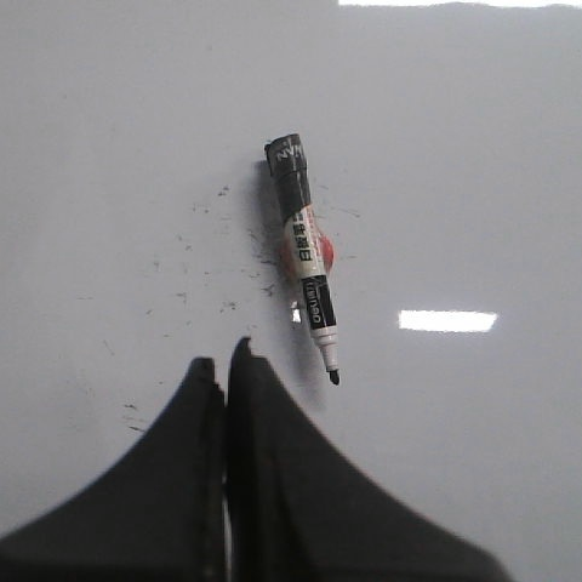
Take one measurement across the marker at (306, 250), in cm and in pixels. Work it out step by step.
Physical span ≈ 13.7 cm
Edge pixels: (281, 138), (337, 383)
Span in the image = sqrt((337 - 281)^2 + (383 - 138)^2) = 251 px
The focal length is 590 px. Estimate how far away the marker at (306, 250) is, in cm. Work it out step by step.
Depth = focal length * physical span / span in the image = 590 * 13.7 / 251 = 32.2 cm
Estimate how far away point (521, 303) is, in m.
0.340
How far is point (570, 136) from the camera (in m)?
0.353
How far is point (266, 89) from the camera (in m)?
0.361
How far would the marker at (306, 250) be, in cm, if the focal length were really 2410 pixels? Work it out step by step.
Depth = focal length * physical span / span in the image = 2410 * 13.7 / 251 = 131.5 cm
